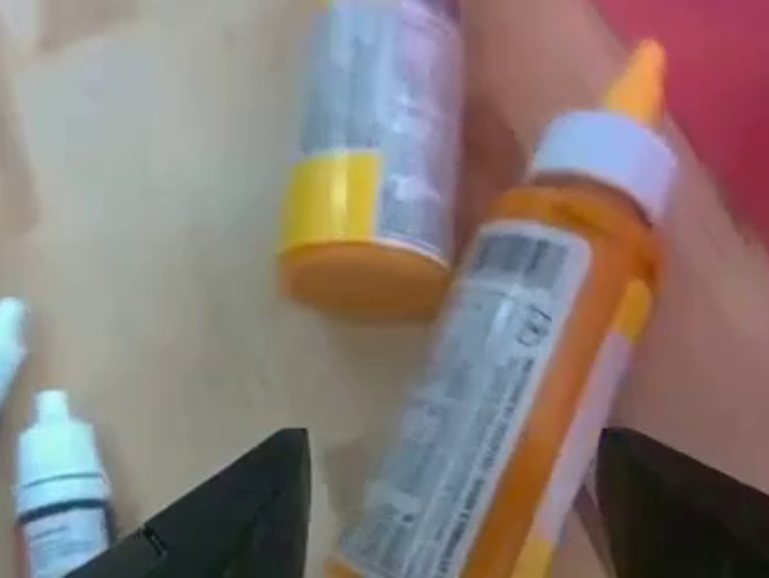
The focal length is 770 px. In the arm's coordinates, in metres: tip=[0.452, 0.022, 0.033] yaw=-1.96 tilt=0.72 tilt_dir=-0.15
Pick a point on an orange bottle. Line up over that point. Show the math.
Orange bottle: at (506, 413)
Spot straight below the gripper: (478, 479)
Error right in the picture ≈ 0.004 m
Error up in the picture ≈ 0.010 m
Picture right, in the arm's axes = (cos(yaw), sin(yaw)) = (cos(-1.96), sin(-1.96)) = (-0.379, -0.925)
Picture up, in the arm's axes = (-sin(yaw), cos(yaw)) = (0.925, -0.379)
Move = error right × picture right + error up × picture up = 0.004 × (-0.379, -0.925) + 0.010 × (0.925, -0.379) = (0.008, -0.007) m
Target = tip + move = (0.452, 0.022) + (0.008, -0.007) = (0.460, 0.015) m
Distance to move = √(0.008² + (-0.007)²) = 0.011 m
Lined up before moving (within 0.02 m)? 0.011 < 0.02, so yes
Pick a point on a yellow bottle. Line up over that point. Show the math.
Yellow bottle: at (372, 122)
Spot straight below the gripper: (478, 479)
Error right in the picture ≈ -0.017 m
Error up in the picture ≈ 0.066 m
Picture right, in the arm's axes = (cos(yaw), sin(yaw)) = (cos(-1.96), sin(-1.96)) = (-0.379, -0.925)
Picture up, in the arm's axes = (-sin(yaw), cos(yaw)) = (0.925, -0.379)
Move = error right × picture right + error up × picture up = -0.017 × (-0.379, -0.925) + 0.066 × (0.925, -0.379) = (0.067, -0.009) m
Target = tip + move = (0.452, 0.022) + (0.067, -0.009) = (0.519, 0.013) m
Distance to move = √(0.067² + (-0.009)²) = 0.068 m
Lined up before moving (within 0.02 m)? 0.068 ≥ 0.02, so no
